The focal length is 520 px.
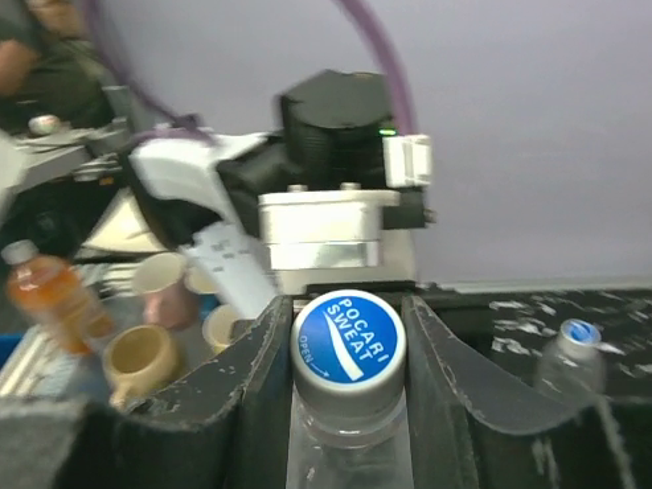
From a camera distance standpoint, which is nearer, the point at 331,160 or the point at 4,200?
the point at 331,160

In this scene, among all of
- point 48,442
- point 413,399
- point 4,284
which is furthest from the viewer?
point 4,284

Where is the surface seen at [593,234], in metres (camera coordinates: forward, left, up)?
(0.789, -0.421, 0.016)

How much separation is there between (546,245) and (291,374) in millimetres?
813

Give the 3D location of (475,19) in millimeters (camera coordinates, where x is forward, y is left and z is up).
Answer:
(605, -179, 270)

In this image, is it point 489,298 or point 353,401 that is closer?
point 353,401

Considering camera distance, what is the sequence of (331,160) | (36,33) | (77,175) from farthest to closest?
(77,175)
(36,33)
(331,160)

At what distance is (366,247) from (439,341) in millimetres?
78

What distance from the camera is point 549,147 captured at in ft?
2.301

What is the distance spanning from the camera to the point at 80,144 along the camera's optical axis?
2.423 ft

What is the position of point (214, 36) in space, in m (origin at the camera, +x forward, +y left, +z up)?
(0.664, 0.141, 0.266)

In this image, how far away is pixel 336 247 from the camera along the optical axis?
17.6 centimetres

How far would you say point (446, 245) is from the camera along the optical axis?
845mm

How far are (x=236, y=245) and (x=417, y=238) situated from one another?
383mm

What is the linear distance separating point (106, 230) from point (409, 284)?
989 mm

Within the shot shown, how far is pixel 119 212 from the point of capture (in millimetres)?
1127

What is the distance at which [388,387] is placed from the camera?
8.2cm

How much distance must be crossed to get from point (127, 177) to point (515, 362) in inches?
21.68

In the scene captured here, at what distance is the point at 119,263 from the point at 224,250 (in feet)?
1.845

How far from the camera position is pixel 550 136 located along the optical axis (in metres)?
0.690

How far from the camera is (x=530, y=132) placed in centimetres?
69.0

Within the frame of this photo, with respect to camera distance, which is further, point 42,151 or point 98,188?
point 98,188

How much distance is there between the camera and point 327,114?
0.247 metres
